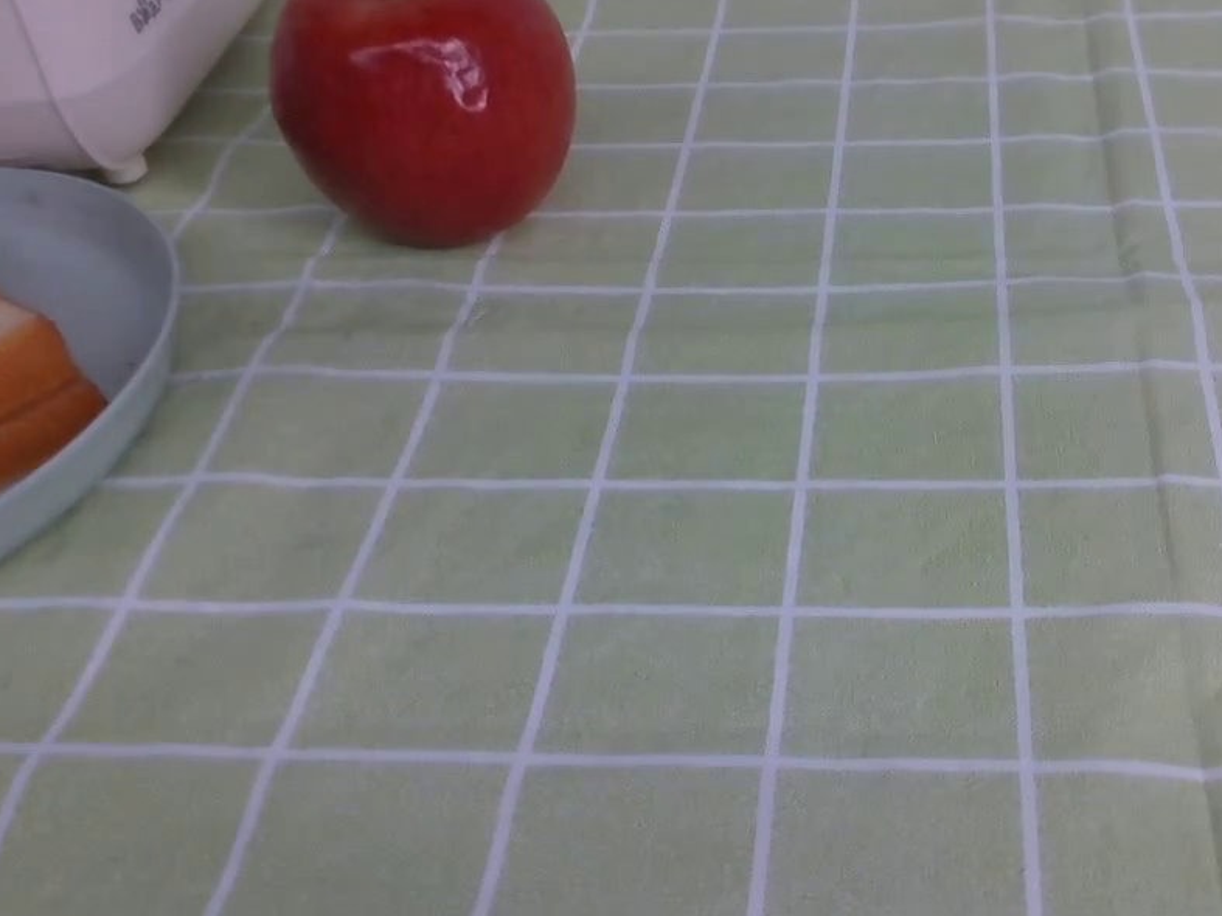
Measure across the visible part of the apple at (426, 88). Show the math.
Real size ≈ 7.9 cm
Edge pixels: (303, 168), (551, 7)
Size in the image = √((551 - 303)² + (168 - 7)²) = 296 px
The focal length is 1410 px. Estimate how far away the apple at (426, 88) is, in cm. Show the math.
Depth = focal length × real size / size in the image = 1410 × 7.9 / 296 = 37.6 cm
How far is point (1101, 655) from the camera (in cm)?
28.3
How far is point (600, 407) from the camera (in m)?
0.350
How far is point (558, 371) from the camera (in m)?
0.361
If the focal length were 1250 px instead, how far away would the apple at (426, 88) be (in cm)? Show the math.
Depth = focal length × real size / size in the image = 1250 × 7.9 / 296 = 33.4 cm
